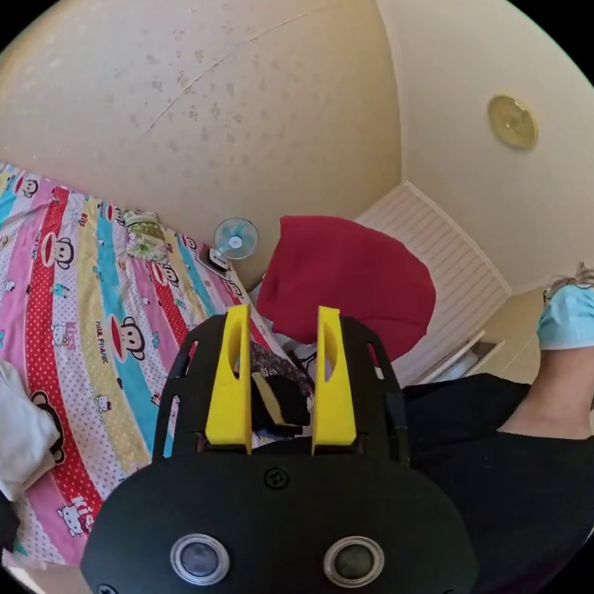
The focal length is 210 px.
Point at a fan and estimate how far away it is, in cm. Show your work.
Pixel: (234, 240)
Opposite edges: (230, 259), (241, 218)
Size in the image = √((241 - 230)² + (259 - 218)²) = 42 px
True size ≈ 32.0 cm
Distance from the camera = focal length · true size / size in the image = 210 · 32.0 / 42 = 160.0 cm
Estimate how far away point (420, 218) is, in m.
2.17
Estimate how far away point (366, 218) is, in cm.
245.4
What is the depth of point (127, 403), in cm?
52.5
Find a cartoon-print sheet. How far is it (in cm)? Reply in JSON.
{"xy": [95, 338], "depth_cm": 54.6}
